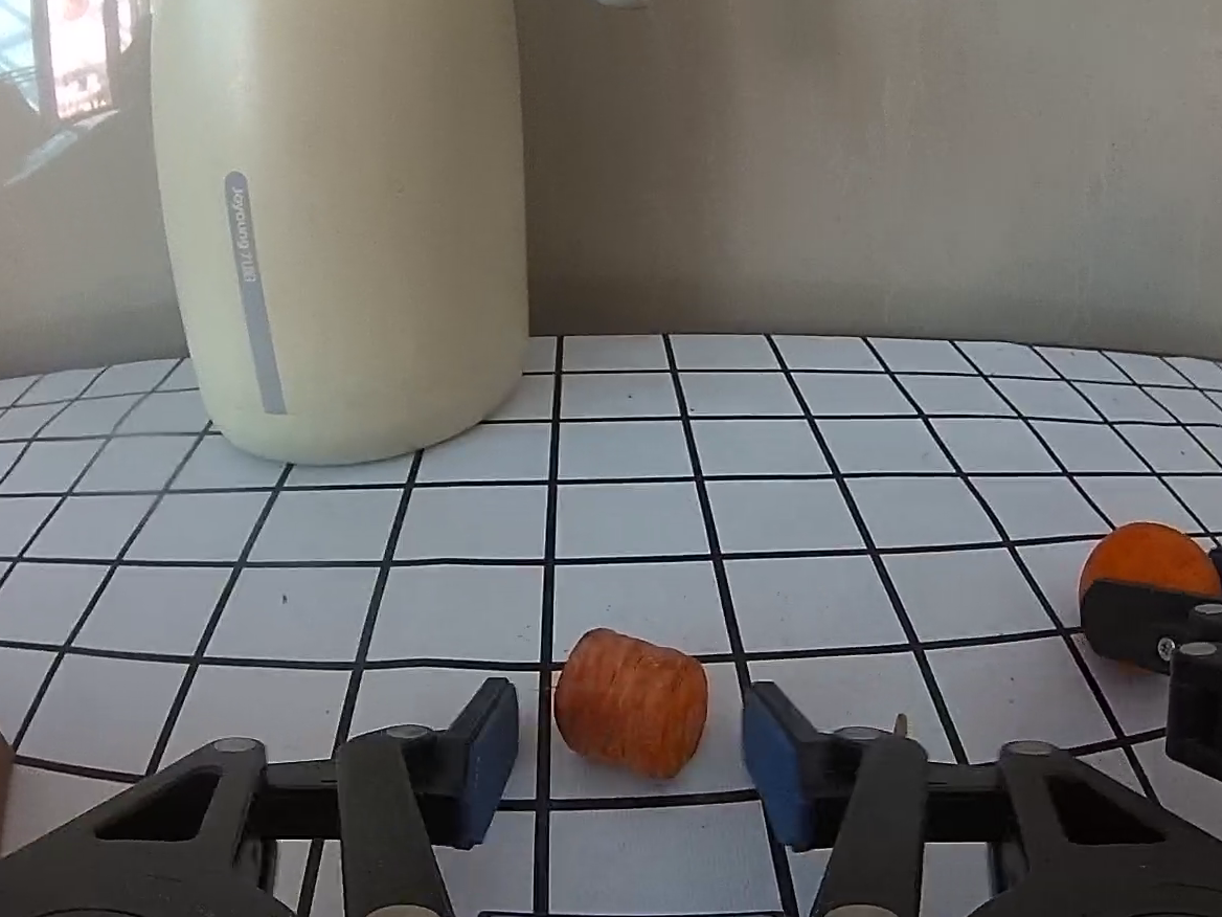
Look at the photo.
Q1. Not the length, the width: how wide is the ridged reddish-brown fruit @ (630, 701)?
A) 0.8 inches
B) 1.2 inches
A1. B

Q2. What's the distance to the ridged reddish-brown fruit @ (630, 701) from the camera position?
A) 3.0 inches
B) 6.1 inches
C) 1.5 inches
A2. B

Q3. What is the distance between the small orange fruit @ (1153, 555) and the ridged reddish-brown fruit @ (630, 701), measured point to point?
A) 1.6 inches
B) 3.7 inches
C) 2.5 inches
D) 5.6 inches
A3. D

